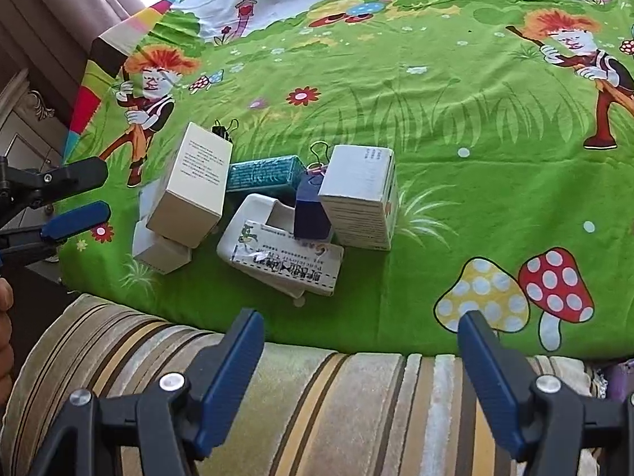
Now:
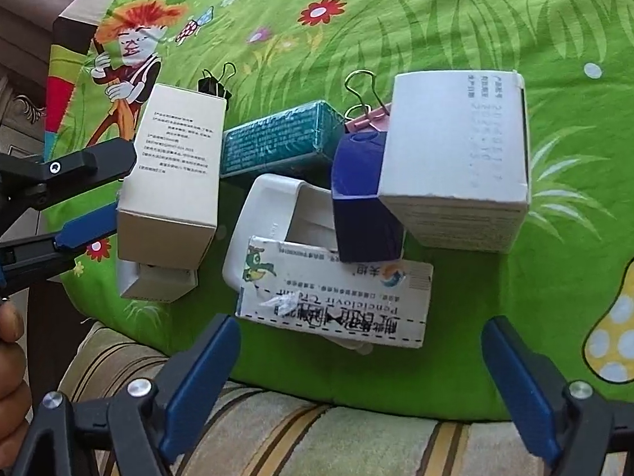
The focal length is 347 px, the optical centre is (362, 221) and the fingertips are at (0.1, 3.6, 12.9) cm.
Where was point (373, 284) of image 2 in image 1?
[310, 252]
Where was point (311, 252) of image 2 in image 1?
[278, 231]
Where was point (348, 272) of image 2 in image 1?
[297, 244]
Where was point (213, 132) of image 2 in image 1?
[224, 162]
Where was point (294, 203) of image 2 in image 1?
[270, 210]
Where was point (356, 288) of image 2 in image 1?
[300, 254]
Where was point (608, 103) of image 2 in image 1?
[468, 172]
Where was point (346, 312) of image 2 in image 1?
[293, 265]
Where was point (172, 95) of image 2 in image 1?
[200, 132]
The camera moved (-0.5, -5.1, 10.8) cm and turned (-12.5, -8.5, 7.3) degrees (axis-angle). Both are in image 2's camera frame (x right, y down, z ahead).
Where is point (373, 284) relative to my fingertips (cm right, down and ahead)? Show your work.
Match in image 1: (310, 252)
Lens distortion: small
With the camera's turn undone = (310, 252) rotated by (12.5, 8.5, -7.3) degrees = (361, 179)
Parallax in y = 179 - 284 = -105 px
Pixels from centre = 179 - 221 = -42 px
Depth = (focal length * move down - pixels from centre * move ahead) / parallax = (347 * (-5.1) - (-42) * 10.8) / (-105) = (-1769.7 - (-453.6)) / (-105) = -1316.1 / (-105) = 12.5 cm
Right of the camera = (x - centre x) * depth / focal length = (373 - 362) * 12.5 / 347 = 0.4 cm
Down from the camera = (y - centre y) * depth / focal length = (284 - 221) * 12.5 / 347 = 2.3 cm
From the fingertips = (right, down, depth) - fingertips = (0.4, 2.3, 12.5) - (0.1, 3.6, 12.9) = (0.3, -1.3, -0.4) cm
Would the fingertips close on that exact spot? maybe
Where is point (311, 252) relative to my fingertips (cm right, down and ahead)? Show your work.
Match in image 1: (278, 231)
Lens distortion: small
With the camera's turn undone = (278, 231) rotated by (12.5, 8.5, -7.3) degrees = (327, 163)
Parallax in y = 163 - 252 = -89 px
Pixels from centre = 163 - 221 = -58 px
Depth = (focal length * move down - pixels from centre * move ahead) / parallax = (347 * (-5.1) - (-58) * 10.8) / (-89) = (-1769.7 - (-626.4)) / (-89) = -1143.3 / (-89) = 12.8 cm
Right of the camera = (x - centre x) * depth / focal length = (311 - 362) * 12.8 / 347 = -1.9 cm
Down from the camera = (y - centre y) * depth / focal length = (252 - 221) * 12.8 / 347 = 1.1 cm
From the fingertips = (right, down, depth) - fingertips = (-1.9, 1.1, 12.8) - (0.1, 3.6, 12.9) = (-2.0, -2.5, -0.1) cm
Would the fingertips close on that exact spot? no
